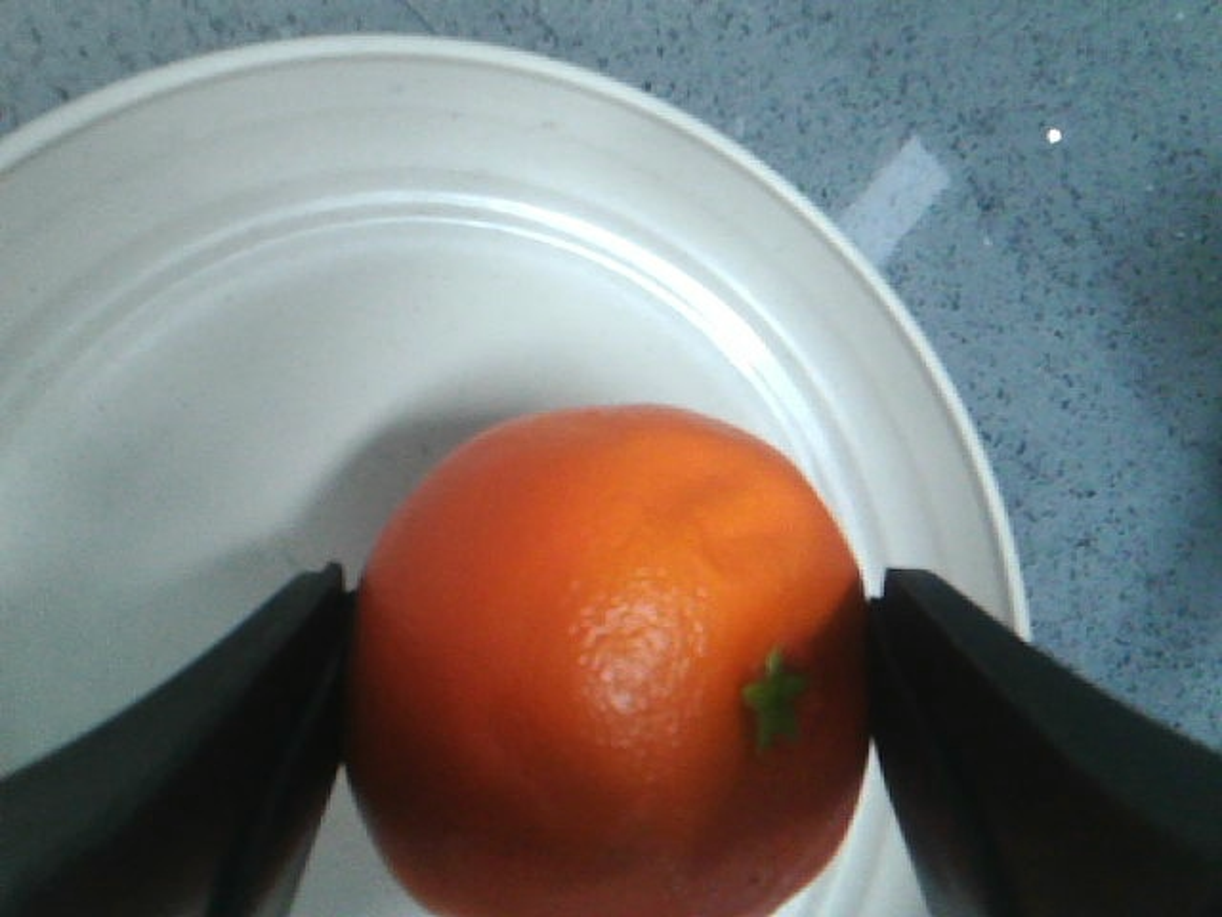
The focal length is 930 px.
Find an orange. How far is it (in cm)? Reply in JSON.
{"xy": [608, 711], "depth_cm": 9.2}
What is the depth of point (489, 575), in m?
0.098
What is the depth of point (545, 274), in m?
0.185
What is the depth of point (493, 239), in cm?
18.2
